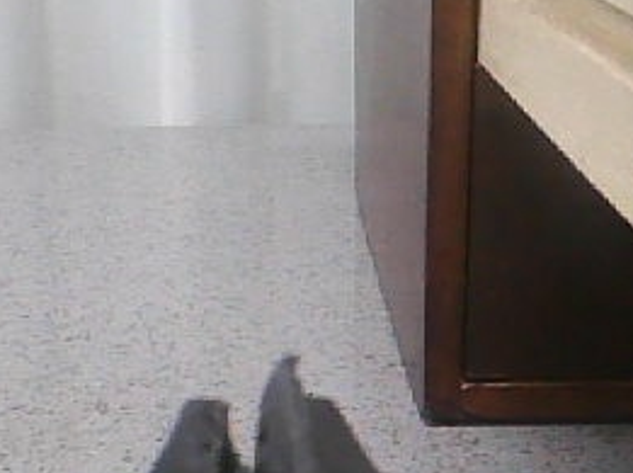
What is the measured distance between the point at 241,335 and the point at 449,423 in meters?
0.10

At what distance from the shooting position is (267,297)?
1.600 feet

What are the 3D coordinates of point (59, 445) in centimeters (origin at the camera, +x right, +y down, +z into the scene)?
(-8.0, 6.5, 36.7)

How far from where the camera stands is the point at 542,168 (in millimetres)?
353

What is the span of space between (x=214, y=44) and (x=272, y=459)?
68.4cm

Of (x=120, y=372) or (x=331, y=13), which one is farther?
(x=331, y=13)

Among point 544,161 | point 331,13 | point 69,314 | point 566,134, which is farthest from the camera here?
point 331,13

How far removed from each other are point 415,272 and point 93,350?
12.9 cm

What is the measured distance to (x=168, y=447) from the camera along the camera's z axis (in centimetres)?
10.5

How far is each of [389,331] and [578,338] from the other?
0.10 meters

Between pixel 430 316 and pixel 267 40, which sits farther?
pixel 267 40

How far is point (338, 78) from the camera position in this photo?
790mm

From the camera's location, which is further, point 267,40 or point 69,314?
point 267,40

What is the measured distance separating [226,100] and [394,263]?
0.37m

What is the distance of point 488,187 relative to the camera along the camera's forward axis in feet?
1.17

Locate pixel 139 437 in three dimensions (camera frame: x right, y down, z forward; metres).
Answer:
(-0.055, 0.063, 0.372)

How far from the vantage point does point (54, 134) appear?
0.77m

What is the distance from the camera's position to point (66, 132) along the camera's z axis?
777mm

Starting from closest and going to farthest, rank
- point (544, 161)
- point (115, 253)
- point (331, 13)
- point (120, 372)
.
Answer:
point (544, 161)
point (120, 372)
point (115, 253)
point (331, 13)

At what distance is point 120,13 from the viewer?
2.503ft

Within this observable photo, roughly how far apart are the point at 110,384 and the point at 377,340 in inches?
3.95

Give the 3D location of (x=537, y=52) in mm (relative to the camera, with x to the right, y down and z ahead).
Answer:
(52, -43, 282)

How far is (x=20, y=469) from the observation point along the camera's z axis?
13.92 inches
